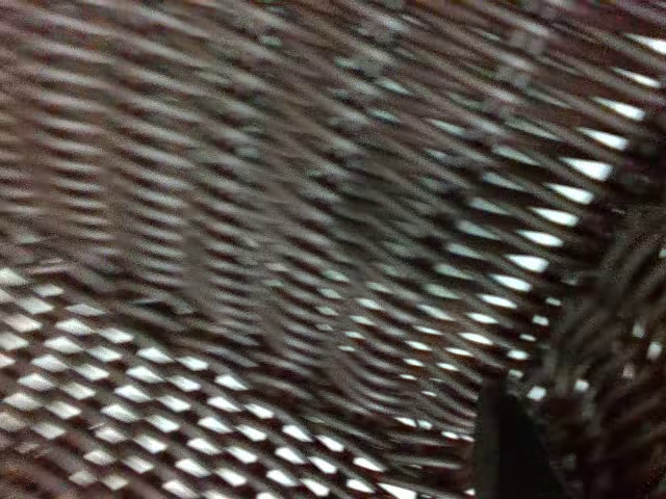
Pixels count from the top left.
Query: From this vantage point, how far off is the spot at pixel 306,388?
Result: 0.178 meters
